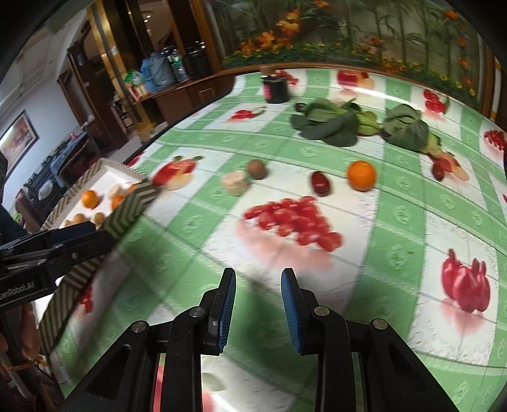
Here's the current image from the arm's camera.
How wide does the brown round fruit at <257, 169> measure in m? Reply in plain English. The brown round fruit at <257, 169> measures 0.026 m across.
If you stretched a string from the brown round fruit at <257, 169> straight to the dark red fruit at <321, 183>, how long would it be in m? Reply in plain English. The brown round fruit at <257, 169> and the dark red fruit at <321, 183> are 0.072 m apart.
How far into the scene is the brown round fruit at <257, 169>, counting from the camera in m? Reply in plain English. Relative to the camera, the brown round fruit at <257, 169> sits at a depth of 0.209 m.
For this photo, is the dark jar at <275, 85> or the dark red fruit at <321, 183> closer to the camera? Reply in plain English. Comparing the dark jar at <275, 85> and the dark red fruit at <321, 183>, the smaller distance from the camera belongs to the dark red fruit.
